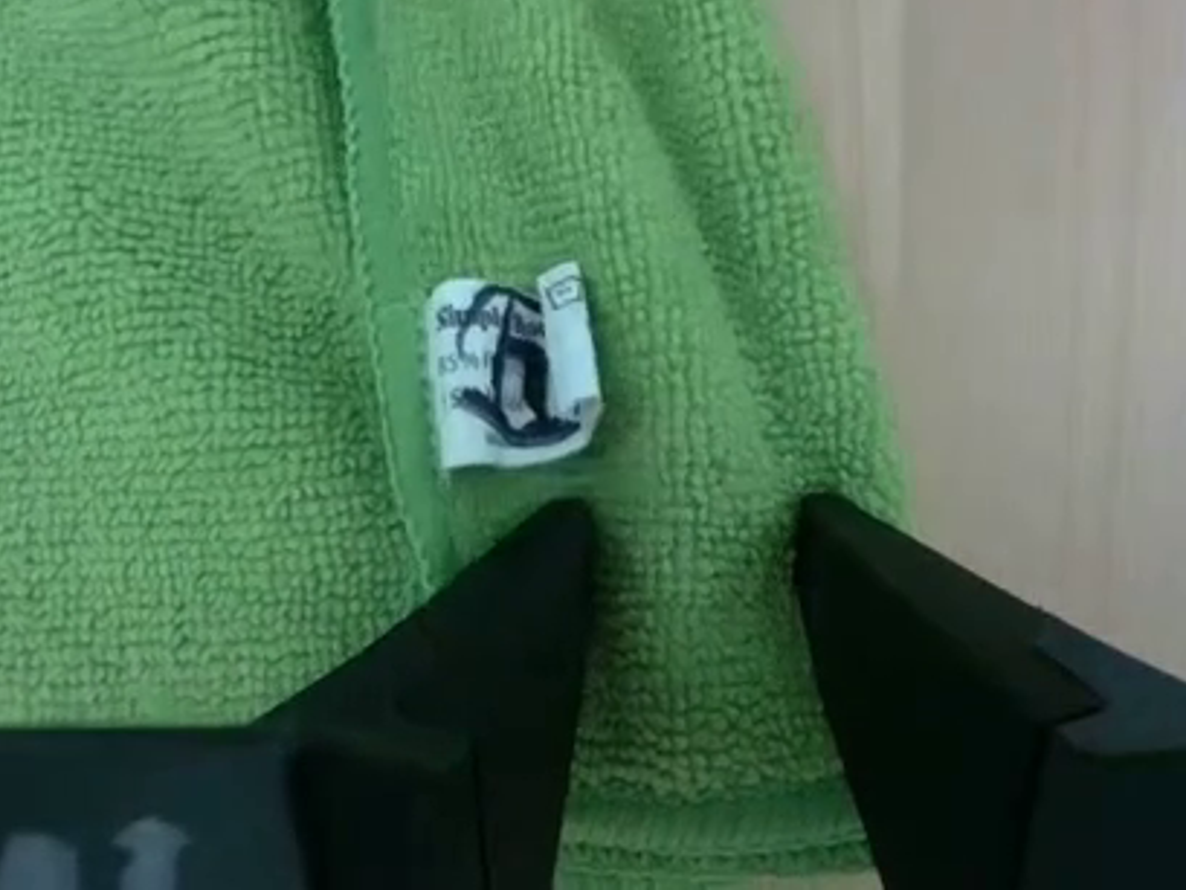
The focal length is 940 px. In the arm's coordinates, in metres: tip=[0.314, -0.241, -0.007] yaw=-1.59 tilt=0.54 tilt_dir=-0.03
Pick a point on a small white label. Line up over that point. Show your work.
Small white label: at (511, 372)
Where the gripper would land: (686, 541)
Gap right in the image ≈ -0.019 m
Gap up in the image ≈ 0.019 m
Image right, in the arm's axes = (cos(yaw), sin(yaw)) = (cos(-1.59), sin(-1.59)) = (-0.019, -1.000)
Image up, in the arm's axes = (-sin(yaw), cos(yaw)) = (1.000, -0.019)
Move = gap right * image right + gap up * image up = -0.019 * (-0.019, -1.000) + 0.019 * (1.000, -0.019) = (0.019, 0.019) m
Goal = tip + move = (0.314, -0.241) + (0.019, 0.019) = (0.333, -0.222) m
Distance to move = sqrt(0.019^2 + 0.019^2) = 0.027 m
Already lined up (within 0.02 m)? 0.027 >= 0.02, so no
